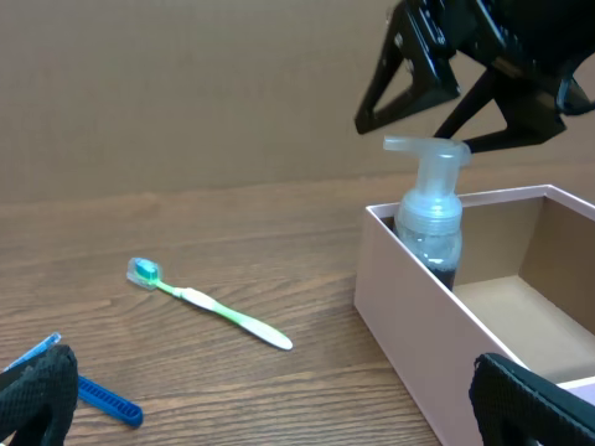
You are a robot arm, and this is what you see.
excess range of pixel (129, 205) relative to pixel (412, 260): 28.5 centimetres.
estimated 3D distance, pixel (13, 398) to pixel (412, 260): 23.6 centimetres.
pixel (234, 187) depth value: 61.1 centimetres.
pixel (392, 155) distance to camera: 65.3 centimetres.
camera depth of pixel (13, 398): 7.0 centimetres.
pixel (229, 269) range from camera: 42.5 centimetres.
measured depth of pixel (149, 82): 52.0 centimetres.
